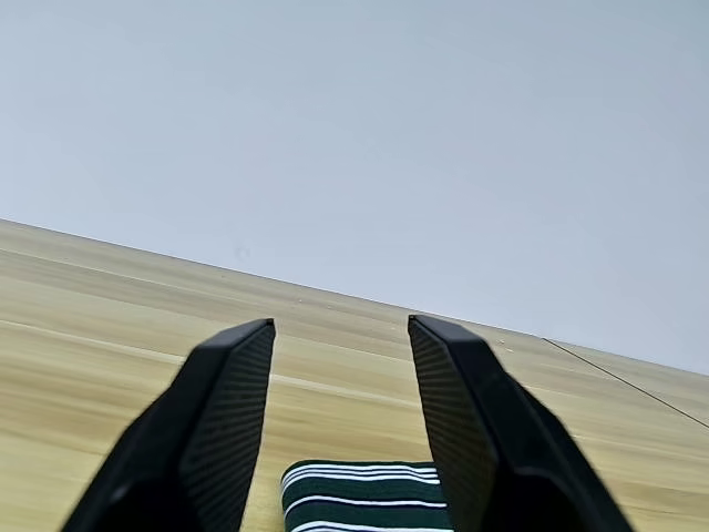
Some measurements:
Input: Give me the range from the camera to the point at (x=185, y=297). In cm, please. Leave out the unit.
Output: 43.8
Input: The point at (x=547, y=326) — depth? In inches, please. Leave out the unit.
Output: 24.2
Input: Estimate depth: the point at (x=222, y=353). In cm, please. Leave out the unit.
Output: 7.0
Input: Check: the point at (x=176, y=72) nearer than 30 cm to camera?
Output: no
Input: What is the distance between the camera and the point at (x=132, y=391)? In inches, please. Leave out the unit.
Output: 9.5
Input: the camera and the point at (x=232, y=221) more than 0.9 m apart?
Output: no
